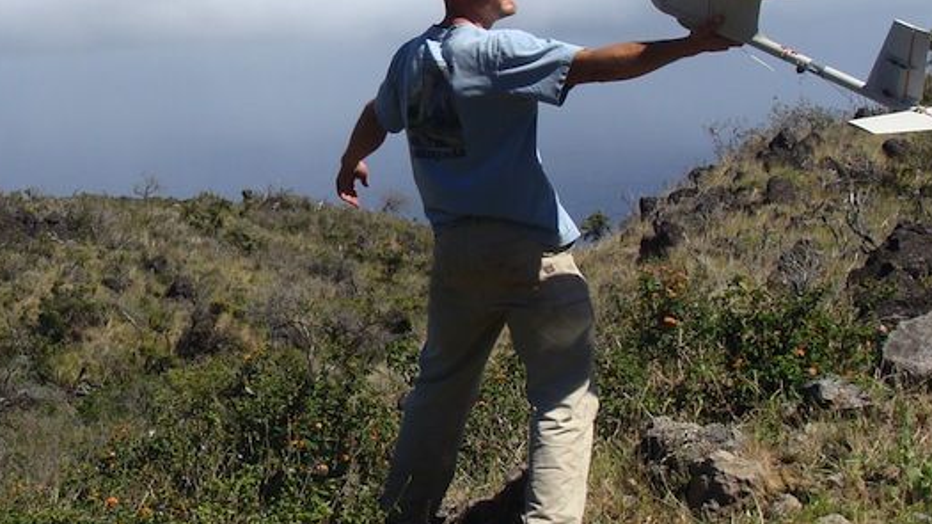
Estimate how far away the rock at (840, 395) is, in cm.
592.2
